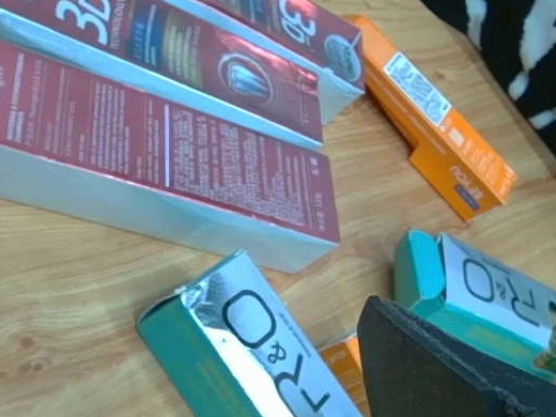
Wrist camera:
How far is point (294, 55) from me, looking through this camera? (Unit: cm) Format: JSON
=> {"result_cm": 41.8}
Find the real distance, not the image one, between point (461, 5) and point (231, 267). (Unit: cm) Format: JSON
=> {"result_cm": 43.5}
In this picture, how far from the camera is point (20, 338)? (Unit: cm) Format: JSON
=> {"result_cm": 27.6}
